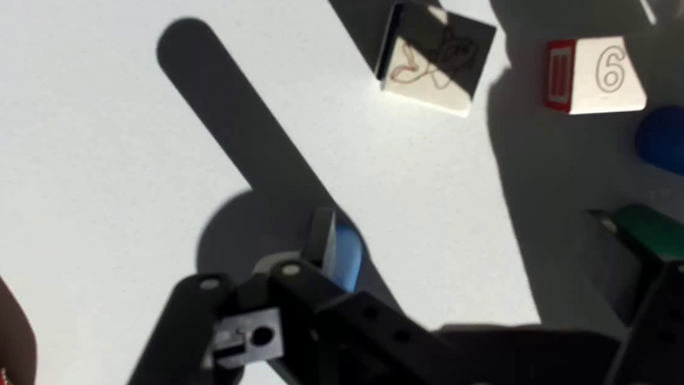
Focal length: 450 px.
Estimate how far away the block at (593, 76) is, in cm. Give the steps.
Real size ≈ 2.9 cm
Endpoints: (591, 38), (596, 113)
Size in pixels = √((596 - 591)² + (113 - 38)²) = 75 px
Distance = focal length · real size / size in pixels = 450 · 2.9 / 75 = 17.4 cm
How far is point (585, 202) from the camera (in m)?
0.224
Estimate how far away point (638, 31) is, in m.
0.203
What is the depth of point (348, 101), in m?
0.209
